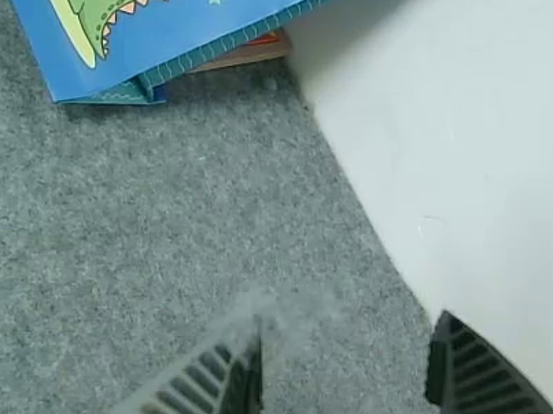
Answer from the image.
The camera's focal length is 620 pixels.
[INFO] pixel column 534, row 172 vs pixel column 280, row 165 farther: Pixel column 280, row 165
[INFO] foreground pick, pixel column 26, row 347 vs pixel column 301, row 284: Pixel column 26, row 347
[INFO] pixel column 128, row 82 distance from lens: 37.2 cm
[INFO] lens-to-pixel column 92, row 328 distance: 34.3 cm
[INFO] pixel column 272, row 229 camera distance: 43.5 cm
